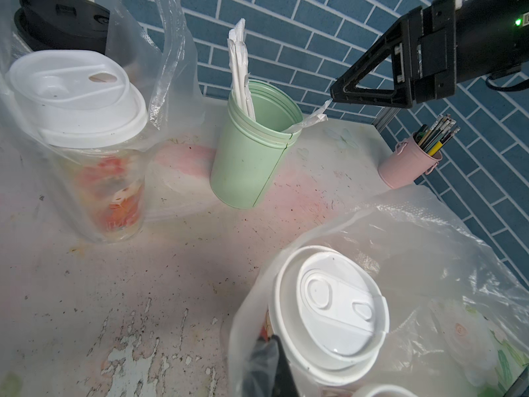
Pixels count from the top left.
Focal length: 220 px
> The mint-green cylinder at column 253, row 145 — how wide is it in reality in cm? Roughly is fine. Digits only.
10
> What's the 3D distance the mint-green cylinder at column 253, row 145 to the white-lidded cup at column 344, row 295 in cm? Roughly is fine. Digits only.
22
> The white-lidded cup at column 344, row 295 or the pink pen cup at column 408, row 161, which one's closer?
white-lidded cup
